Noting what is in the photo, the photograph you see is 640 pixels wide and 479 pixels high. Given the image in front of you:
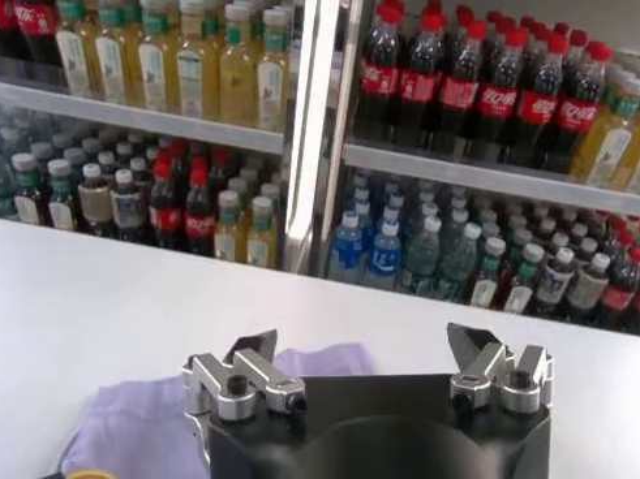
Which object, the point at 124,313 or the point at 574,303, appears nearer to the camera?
the point at 124,313

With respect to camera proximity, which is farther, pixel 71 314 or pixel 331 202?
pixel 331 202

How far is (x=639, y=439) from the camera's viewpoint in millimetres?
224

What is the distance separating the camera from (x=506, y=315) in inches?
11.94

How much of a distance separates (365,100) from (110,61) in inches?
18.06

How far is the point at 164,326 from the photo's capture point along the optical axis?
0.858 ft

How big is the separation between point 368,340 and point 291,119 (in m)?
0.483

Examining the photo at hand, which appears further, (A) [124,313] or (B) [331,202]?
(B) [331,202]

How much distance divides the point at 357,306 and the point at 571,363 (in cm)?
14.5

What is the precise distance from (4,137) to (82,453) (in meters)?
0.999

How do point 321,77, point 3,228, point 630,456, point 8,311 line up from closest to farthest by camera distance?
point 630,456 → point 8,311 → point 3,228 → point 321,77

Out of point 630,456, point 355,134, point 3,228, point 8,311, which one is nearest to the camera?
point 630,456

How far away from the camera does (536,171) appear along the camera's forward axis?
30.20 inches

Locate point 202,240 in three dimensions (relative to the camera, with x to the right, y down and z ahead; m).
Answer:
(-0.248, 0.002, 0.947)

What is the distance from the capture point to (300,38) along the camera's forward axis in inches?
24.79

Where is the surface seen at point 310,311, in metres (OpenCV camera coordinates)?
(-0.005, 0.047, 0.284)

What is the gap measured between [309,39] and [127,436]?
554 mm

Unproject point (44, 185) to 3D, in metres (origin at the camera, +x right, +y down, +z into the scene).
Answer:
(-0.582, -0.114, 0.963)

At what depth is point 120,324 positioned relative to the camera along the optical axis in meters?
0.258

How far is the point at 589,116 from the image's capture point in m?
0.703

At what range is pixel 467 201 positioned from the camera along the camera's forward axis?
0.995 metres

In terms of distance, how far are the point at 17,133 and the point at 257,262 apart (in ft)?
1.929

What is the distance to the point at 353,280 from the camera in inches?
36.54
